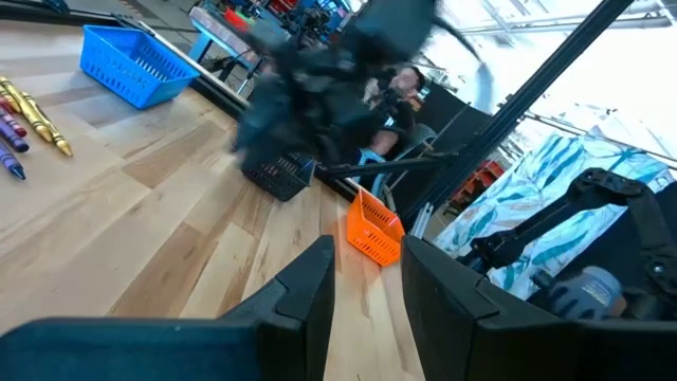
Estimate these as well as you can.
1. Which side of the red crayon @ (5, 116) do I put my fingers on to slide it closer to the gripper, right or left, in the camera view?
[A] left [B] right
[A] left
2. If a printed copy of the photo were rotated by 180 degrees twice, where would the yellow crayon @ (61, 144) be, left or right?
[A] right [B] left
[B] left
